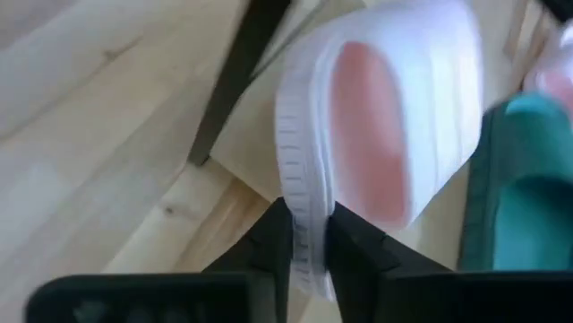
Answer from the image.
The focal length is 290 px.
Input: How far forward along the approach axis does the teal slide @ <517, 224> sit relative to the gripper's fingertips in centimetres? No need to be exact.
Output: 9 cm.
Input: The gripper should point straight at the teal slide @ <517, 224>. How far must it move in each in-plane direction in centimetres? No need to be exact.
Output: Right 16 cm, down 6 cm.
